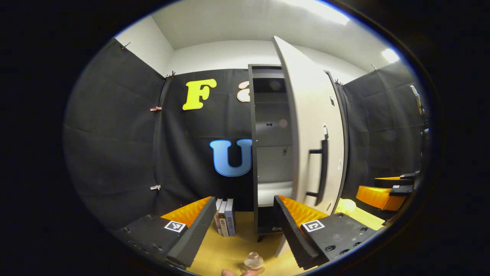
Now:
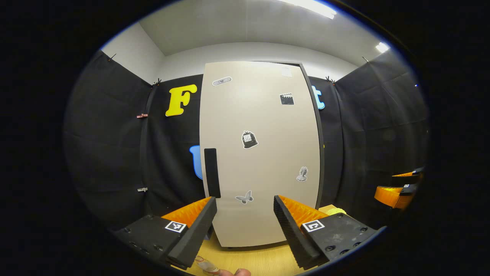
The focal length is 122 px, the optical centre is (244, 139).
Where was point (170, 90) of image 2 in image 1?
[187, 83]
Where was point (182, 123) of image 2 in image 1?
[200, 117]
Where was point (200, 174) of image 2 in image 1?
[221, 170]
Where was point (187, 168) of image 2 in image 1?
[205, 164]
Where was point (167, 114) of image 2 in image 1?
[184, 108]
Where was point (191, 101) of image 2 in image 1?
[211, 95]
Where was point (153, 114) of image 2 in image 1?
[168, 108]
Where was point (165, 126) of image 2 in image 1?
[181, 120]
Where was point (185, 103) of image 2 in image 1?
[204, 97]
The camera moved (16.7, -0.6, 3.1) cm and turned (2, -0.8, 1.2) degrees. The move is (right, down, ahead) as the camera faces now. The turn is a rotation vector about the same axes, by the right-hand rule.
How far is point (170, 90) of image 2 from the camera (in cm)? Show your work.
In image 1: (187, 83)
Lens distortion: too large to triangulate
Estimated depth ≈ 89.6 cm
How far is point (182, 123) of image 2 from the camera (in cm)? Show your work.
In image 1: (200, 117)
Lens distortion: too large to triangulate
Estimated depth ≈ 86.4 cm
